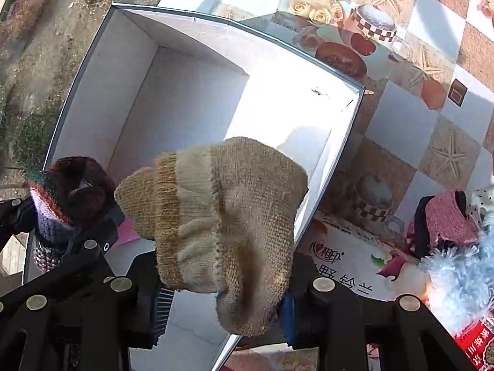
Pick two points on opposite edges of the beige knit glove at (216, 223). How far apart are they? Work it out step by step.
Actual span ≈ 5.7 cm
Opposite edges: (169, 290), (271, 147)
Span in pixels = √((271 - 169)² + (290 - 147)²) = 176 px
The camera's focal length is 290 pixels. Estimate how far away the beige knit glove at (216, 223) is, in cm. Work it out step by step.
Depth = focal length · actual span / span in pixels = 290 · 5.7 / 176 = 9.4 cm
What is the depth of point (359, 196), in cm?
24.5
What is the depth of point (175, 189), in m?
0.090
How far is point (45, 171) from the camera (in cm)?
15.2
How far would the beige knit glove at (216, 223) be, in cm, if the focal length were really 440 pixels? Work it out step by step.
Depth = focal length · actual span / span in pixels = 440 · 5.7 / 176 = 14.2 cm
